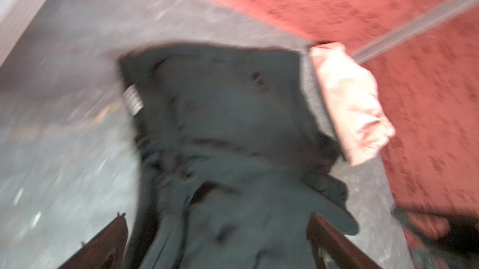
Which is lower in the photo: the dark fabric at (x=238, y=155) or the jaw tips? In the photo, the jaw tips appear lower than the dark fabric at (x=238, y=155).
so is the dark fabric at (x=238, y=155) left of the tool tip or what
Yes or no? no
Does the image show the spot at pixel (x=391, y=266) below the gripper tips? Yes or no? Yes.
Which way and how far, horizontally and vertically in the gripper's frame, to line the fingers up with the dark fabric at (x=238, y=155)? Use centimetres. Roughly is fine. It's 4 centimetres right and 10 centimetres down.
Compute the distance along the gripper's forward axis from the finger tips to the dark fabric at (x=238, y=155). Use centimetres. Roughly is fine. About 20 centimetres, forward only.
